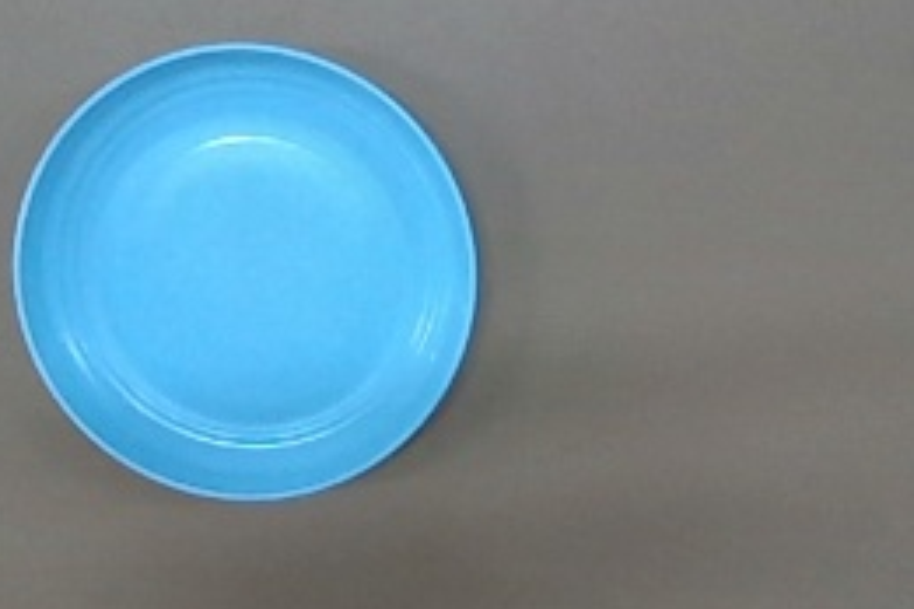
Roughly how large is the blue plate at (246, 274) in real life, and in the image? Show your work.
True size ≈ 19.9 cm
Opposite edges: (36, 167), (455, 377)
Size in the image = √((455 - 36)² + (377 - 167)²) = 469 px
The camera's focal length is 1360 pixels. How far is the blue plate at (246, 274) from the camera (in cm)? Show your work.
Depth = focal length · true size / size in the image = 1360 · 19.9 / 469 = 57.7 cm
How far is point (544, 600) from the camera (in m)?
0.632
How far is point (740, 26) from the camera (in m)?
0.585
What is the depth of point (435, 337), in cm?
59.0
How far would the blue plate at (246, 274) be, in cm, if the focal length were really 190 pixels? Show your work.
Depth = focal length · true size / size in the image = 190 · 19.9 / 469 = 8.1 cm
